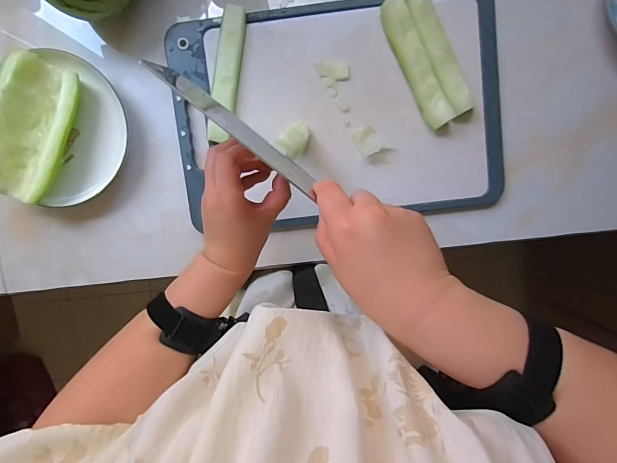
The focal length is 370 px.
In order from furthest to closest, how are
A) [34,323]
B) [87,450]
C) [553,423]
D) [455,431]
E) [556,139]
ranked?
[34,323] → [556,139] → [87,450] → [553,423] → [455,431]

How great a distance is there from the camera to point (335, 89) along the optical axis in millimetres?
495

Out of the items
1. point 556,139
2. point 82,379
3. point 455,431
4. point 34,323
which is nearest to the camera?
point 455,431

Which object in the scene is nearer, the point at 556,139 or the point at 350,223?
the point at 350,223

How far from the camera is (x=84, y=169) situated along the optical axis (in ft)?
1.68

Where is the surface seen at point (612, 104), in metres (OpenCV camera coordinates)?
(0.416, -0.174, 0.512)

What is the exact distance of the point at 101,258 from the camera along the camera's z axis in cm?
52.9

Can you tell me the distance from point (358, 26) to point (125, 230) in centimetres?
42.2

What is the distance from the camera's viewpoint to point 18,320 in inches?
51.27

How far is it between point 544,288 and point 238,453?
4.044ft

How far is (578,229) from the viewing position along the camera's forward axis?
1.728ft

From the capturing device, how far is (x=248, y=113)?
0.50 m

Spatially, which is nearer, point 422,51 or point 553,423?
point 553,423

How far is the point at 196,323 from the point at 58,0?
1.280ft

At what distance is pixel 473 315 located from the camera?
239mm

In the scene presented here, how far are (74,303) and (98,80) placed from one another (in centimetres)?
114.7

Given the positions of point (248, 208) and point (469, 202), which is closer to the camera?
point (248, 208)

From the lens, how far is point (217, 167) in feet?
1.07

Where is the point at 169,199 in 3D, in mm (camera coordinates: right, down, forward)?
(-199, -45, 530)

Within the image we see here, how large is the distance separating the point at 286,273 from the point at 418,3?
15.37 inches

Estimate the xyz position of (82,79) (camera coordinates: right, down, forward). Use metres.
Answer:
(-0.295, -0.198, 0.483)

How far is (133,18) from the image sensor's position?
0.50 meters

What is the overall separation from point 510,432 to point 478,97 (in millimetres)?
424
